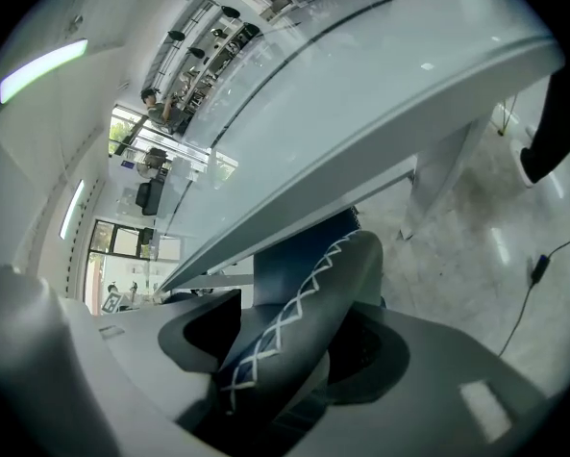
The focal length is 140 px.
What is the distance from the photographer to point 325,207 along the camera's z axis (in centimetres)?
24.3

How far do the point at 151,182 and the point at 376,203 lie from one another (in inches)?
96.41

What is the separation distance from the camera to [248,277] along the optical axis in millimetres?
647

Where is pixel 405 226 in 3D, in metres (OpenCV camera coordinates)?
(0.544, -0.007, 0.550)

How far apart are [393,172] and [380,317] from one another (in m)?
0.202

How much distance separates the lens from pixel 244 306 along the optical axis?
122.8 cm

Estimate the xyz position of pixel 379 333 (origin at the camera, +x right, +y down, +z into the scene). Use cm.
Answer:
(4.5, 5.1, 5.4)

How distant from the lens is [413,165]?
0.156 metres

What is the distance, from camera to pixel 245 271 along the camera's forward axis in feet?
4.178

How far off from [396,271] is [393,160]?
0.729 meters

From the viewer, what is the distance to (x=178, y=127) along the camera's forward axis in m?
1.595

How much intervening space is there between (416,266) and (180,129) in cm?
294.2

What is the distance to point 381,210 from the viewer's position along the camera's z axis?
0.655 metres

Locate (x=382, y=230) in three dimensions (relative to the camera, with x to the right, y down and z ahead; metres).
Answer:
(0.478, 0.011, 0.640)

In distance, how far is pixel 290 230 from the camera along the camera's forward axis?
28.3 cm

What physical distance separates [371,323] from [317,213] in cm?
20.5

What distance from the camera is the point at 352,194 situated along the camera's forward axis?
0.707 feet
